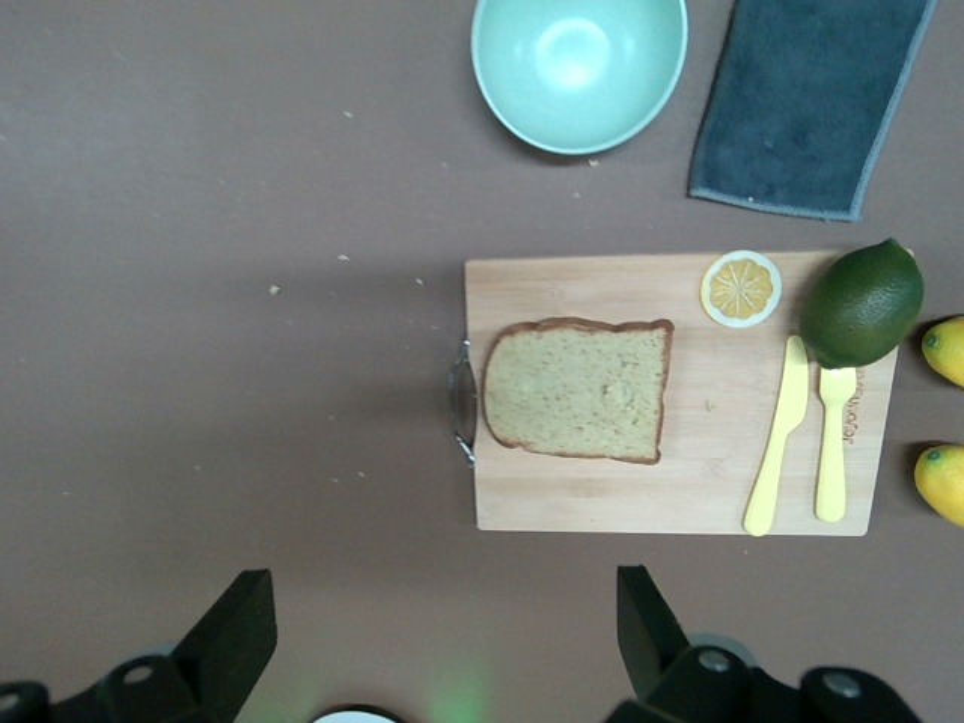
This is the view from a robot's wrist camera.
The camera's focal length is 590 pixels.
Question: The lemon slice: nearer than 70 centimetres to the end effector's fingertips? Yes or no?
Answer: yes

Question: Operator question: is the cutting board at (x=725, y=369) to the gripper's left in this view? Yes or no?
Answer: no

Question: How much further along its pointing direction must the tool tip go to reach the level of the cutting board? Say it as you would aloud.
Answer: twenty-nine centimetres

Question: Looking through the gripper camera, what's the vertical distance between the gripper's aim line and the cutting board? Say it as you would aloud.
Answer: two centimetres up

